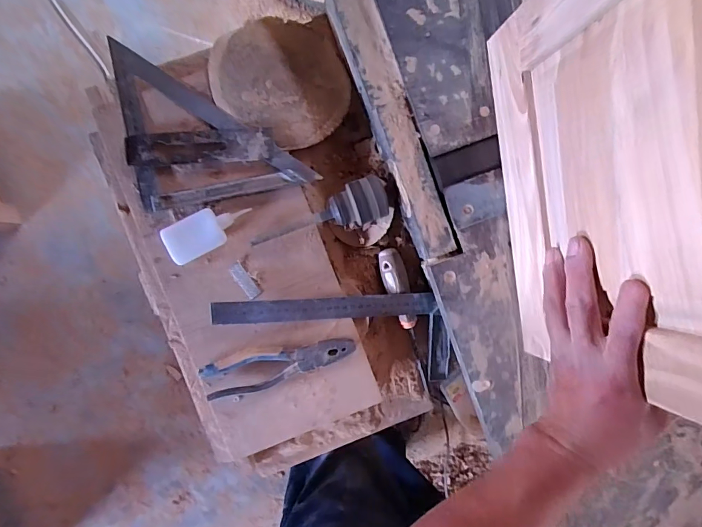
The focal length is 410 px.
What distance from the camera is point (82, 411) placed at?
1.283 metres

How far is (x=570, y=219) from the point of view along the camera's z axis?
359 mm

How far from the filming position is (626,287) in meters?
0.295

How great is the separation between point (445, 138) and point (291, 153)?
0.625 ft

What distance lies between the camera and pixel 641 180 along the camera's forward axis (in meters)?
0.281

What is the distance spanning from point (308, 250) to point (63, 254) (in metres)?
1.067

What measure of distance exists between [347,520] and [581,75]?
55.2 centimetres

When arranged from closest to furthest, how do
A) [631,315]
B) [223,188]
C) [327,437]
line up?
[631,315] < [223,188] < [327,437]

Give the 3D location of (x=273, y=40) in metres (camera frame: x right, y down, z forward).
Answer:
(-0.096, -0.275, 0.505)

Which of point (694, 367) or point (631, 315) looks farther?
point (631, 315)

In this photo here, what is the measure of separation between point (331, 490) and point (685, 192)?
0.567 metres

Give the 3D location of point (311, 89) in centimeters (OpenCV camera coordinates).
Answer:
(-4.9, -21.7, 51.0)

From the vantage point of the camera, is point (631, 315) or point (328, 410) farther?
point (328, 410)

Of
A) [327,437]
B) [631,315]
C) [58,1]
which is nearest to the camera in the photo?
[631,315]

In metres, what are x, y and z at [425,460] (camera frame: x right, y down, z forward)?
(0.220, 0.585, 1.214)

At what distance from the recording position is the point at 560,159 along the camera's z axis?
36.1 centimetres

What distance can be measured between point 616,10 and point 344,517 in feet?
1.994

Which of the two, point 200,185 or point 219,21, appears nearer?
point 200,185

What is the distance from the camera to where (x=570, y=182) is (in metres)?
0.353

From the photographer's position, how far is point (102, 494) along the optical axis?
1.347 metres

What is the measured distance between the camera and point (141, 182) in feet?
1.604

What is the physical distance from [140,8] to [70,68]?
0.258 m

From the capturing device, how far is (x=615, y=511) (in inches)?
18.88
